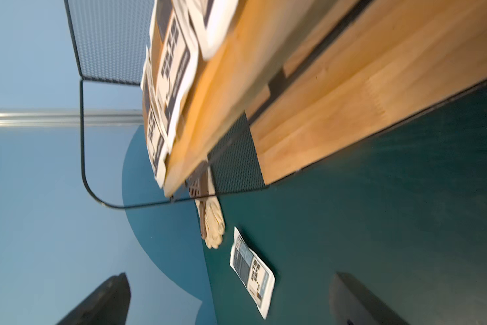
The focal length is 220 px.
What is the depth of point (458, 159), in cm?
15.9
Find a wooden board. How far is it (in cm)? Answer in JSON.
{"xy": [444, 31], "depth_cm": 15.0}
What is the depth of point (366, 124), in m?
0.201
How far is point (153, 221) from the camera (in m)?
0.662
